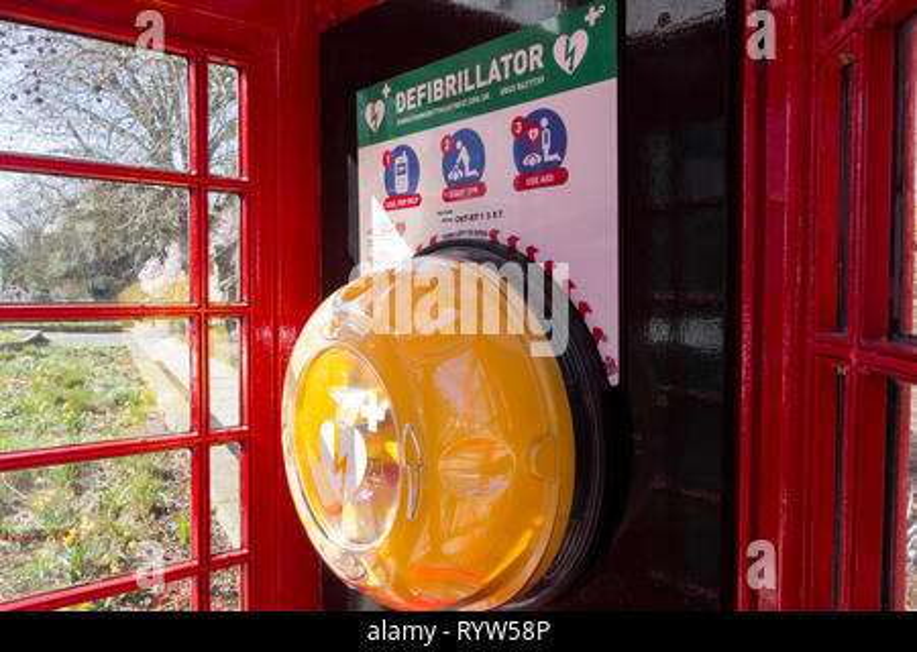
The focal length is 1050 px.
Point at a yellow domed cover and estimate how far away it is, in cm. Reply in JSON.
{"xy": [430, 441], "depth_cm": 109.9}
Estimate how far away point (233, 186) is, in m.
1.512
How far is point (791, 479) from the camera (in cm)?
99.7
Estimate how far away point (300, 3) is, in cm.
155.4
